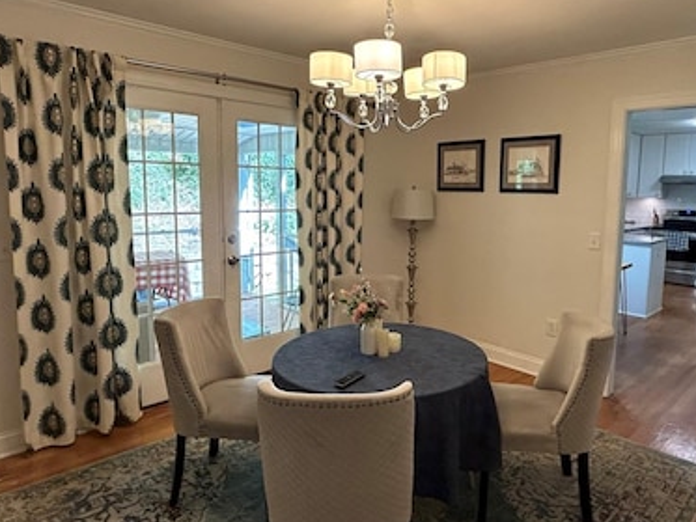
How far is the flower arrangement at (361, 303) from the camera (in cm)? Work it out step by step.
Endpoints: (351, 286), (381, 320)
Real span ≈ 21.5 cm
Span in the image = √((381 - 351)² + (320 - 286)²) = 45 px
Focal length ≈ 500 px
Distance = focal length · real span / span in the image = 500 · 21.5 / 45 = 238.9 cm
